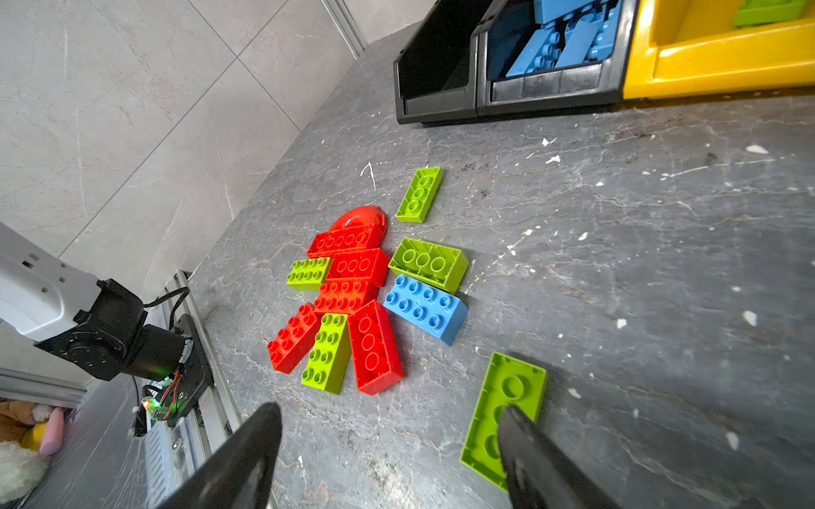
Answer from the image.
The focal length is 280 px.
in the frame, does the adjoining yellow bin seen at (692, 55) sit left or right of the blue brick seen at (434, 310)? right
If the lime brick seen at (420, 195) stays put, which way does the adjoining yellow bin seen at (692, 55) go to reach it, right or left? left
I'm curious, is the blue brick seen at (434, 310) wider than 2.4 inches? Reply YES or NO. NO
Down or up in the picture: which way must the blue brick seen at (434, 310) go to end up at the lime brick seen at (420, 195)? up
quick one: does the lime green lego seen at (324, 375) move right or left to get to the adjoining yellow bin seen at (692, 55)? right
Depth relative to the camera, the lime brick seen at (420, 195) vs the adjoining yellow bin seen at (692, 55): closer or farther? farther
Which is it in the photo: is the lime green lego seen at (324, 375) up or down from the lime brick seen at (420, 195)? down
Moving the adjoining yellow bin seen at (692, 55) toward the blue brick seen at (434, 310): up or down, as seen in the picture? down
